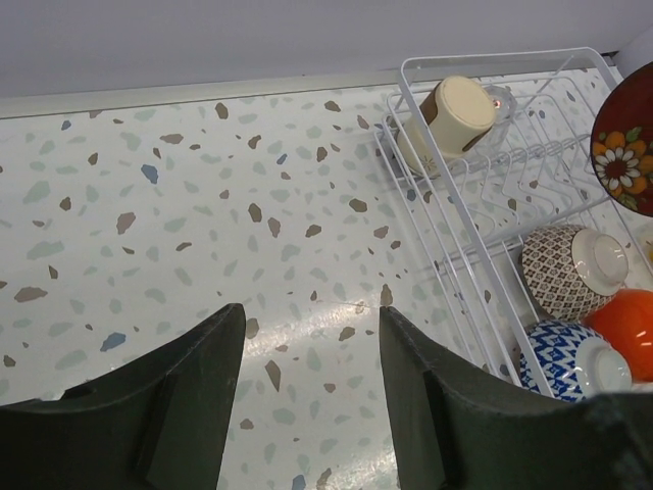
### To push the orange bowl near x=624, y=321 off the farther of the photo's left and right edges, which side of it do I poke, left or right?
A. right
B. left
A

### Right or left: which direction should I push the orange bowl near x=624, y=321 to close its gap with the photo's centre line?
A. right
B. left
B

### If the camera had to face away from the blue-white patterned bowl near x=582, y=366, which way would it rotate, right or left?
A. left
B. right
A

